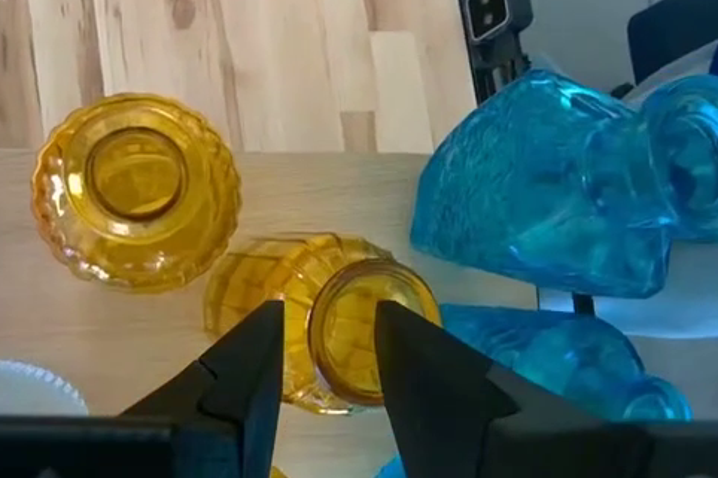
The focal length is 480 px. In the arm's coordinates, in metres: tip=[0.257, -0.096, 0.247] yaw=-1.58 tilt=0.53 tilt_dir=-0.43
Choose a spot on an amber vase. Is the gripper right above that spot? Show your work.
Amber vase: pixel (304, 288)
Where the gripper would land: (333, 321)
Offset right in the image ≈ -0.005 m
Offset up in the image ≈ 0.008 m
Image right, in the arm's axes = (cos(yaw), sin(yaw)) = (cos(-1.58), sin(-1.58)) = (-0.009, -1.000)
Image up, in the arm's axes = (-sin(yaw), cos(yaw)) = (1.000, -0.009)
Move = offset right * image right + offset up * image up = -0.005 * (-0.009, -1.000) + 0.008 * (1.000, -0.009) = (0.008, 0.005) m
Target = tip + move = (0.257, -0.096) + (0.008, 0.005) = (0.265, -0.091) m
Length of the move = sqrt(0.008^2 + 0.005^2) = 0.009 m
Lined up (within 0.02 m)? 0.009 < 0.02, so yes
